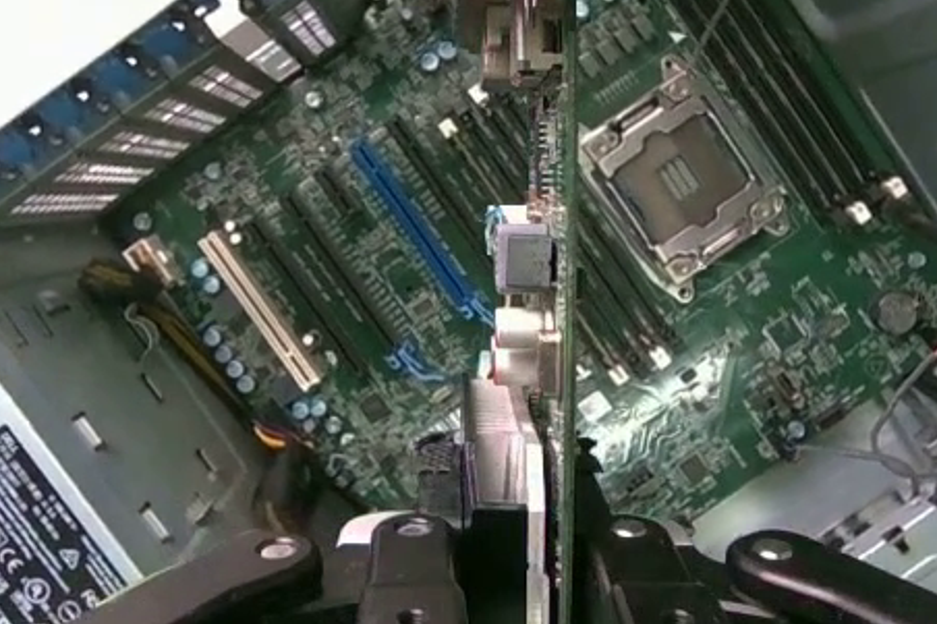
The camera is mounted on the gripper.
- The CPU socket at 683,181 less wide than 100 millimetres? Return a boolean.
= true
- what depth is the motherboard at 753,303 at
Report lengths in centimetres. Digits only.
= 39.3
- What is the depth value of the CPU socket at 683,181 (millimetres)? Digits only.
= 389
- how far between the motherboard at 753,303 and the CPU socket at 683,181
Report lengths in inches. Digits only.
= 2.7
